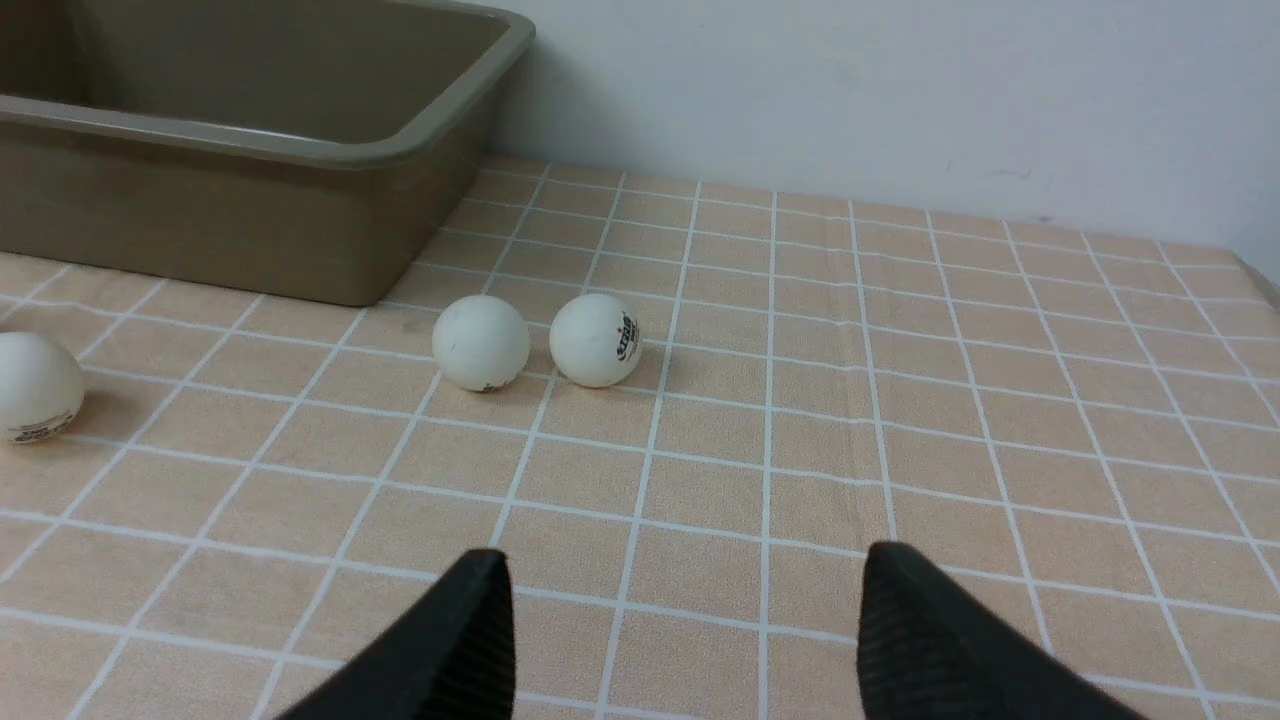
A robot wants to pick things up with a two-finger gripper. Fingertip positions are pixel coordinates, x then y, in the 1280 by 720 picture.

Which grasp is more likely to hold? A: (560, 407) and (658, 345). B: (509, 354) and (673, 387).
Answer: A

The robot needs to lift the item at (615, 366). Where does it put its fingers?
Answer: [[521, 329], [689, 380]]

